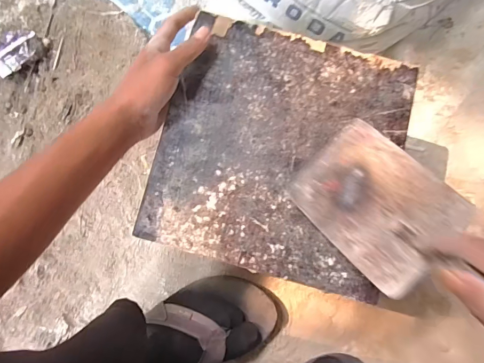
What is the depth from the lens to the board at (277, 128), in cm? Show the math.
Opposite edges: (132, 228), (380, 296)
True size across the line of sight ~ 25.9 cm
Size in pixels = sqrt((380 - 132)**2 + (296 - 228)**2) = 257 px
Focal length ~ 360 px
Depth = focal length * true size / size in pixels = 360 * 25.9 / 257 = 36.3 cm
